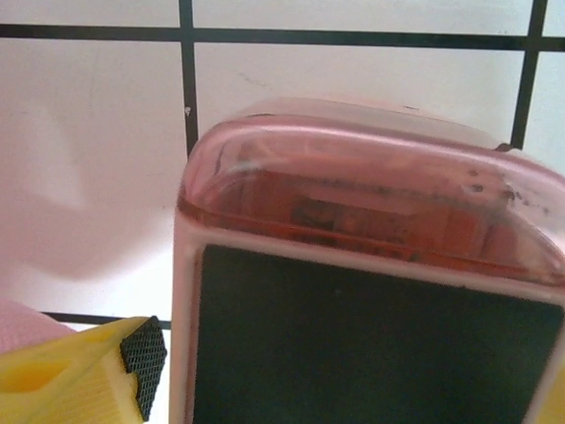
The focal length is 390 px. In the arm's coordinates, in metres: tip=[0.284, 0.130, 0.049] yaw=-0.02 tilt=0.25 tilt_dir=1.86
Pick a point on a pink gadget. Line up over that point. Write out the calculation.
Pink gadget: at (384, 276)
Going straight down, the gripper lands at: (330, 267)
Error right in the picture ≈ 0.010 m
Error up in the picture ≈ 0.030 m (measured in the arm's xy plane; from this camera angle, the point appears below the landing spot)
Picture right, in the arm's axes = (cos(yaw), sin(yaw)) = (cos(-0.02), sin(-0.02)) = (1.000, -0.020)
Picture up, in the arm's axes = (-sin(yaw), cos(yaw)) = (0.020, 1.000)
Move = error right * picture right + error up * picture up = 0.010 * (1.000, -0.020) + 0.030 * (0.020, 1.000) = (0.011, 0.030) m
New position = tip + move = (0.284, 0.130) + (0.011, 0.030) = (0.295, 0.160) m
Distance to move = sqrt(0.011^2 + 0.030^2) = 0.032 m
Lined up before moving (within 0.02 m)? 0.032 >= 0.02, so no
